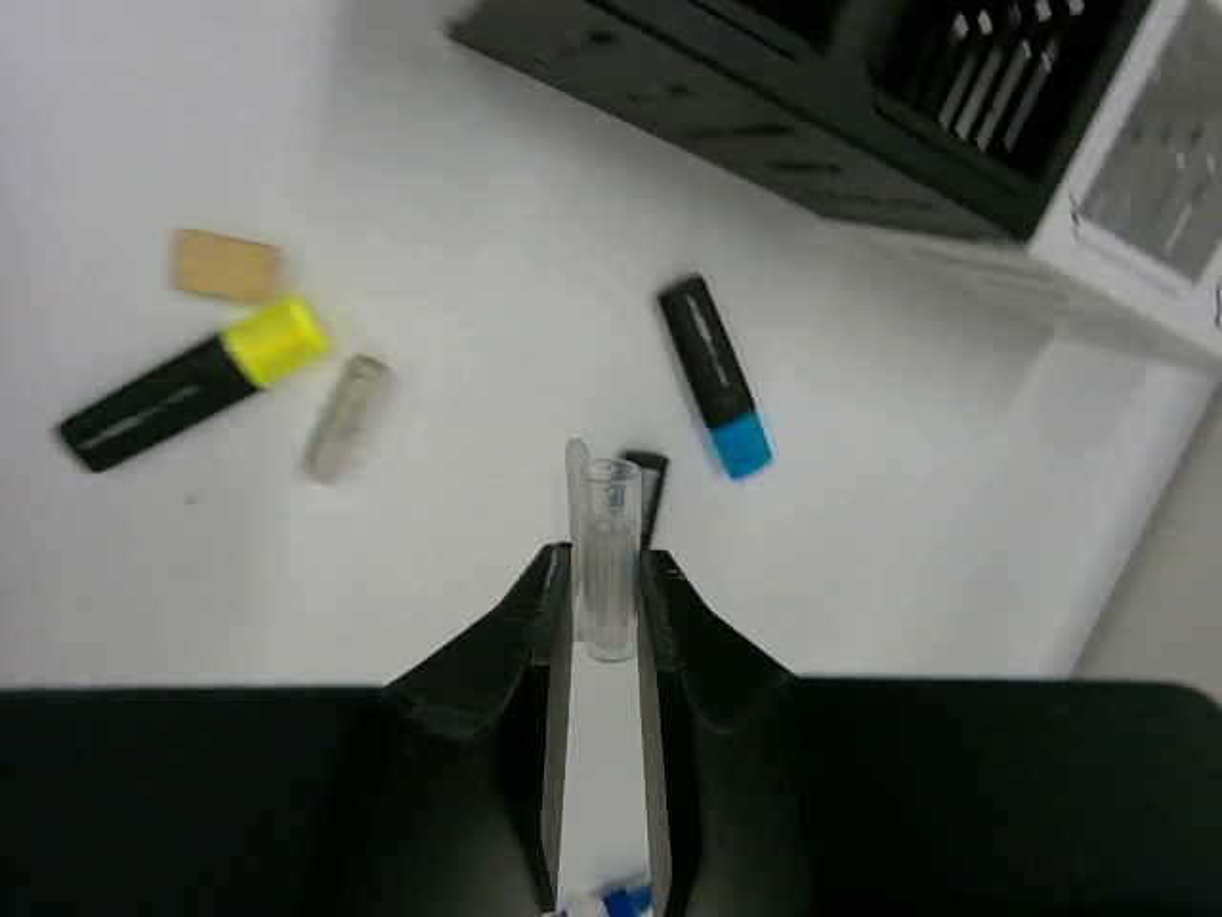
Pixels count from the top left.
Width of the beige eraser at (228, 264) please.
a: 2 centimetres
b: 4 centimetres
c: 6 centimetres
Answer: a
what is distance of the beige eraser at (228, 264) to the camera
a: 15 centimetres
b: 28 centimetres
Answer: b
From where this photo was taken, how far away is the blue-capped highlighter at (718, 377)?
a: 36 centimetres
b: 7 centimetres
c: 16 centimetres
d: 79 centimetres
Answer: a
Say how far the yellow-capped highlighter at (182, 392) is from the beige eraser at (228, 264).
a: 5 centimetres
b: 3 centimetres
c: 2 centimetres
d: 8 centimetres
Answer: a
